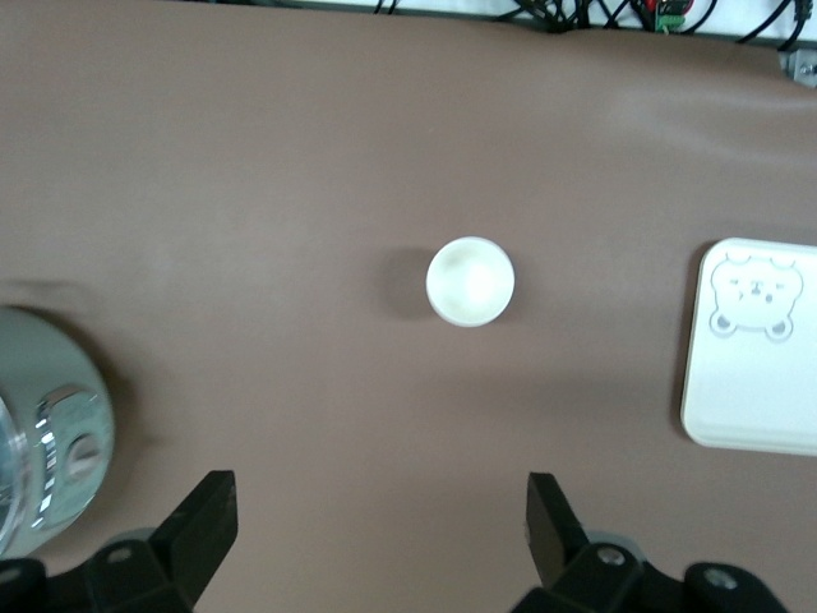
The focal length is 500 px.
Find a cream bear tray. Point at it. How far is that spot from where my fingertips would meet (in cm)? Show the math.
Where the fingertips would meet: pixel (381, 499), depth ≈ 16.4 cm
Cream bear tray: pixel (749, 390), depth ≈ 53.4 cm
Forward = object depth - fingertip depth = 53.4 - 16.4 = 37.0 cm
Right of the fingertips ≈ 37.7 cm
Down from the fingertips ≈ 2.3 cm
Straight-line distance = sqrt(forward^2 + right^2 + down^2) = sqrt(37.0^2 + 37.7^2 + 2.3^2) = 52.9 cm
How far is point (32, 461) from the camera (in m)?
0.39
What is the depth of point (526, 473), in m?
0.53
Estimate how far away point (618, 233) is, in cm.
52.3
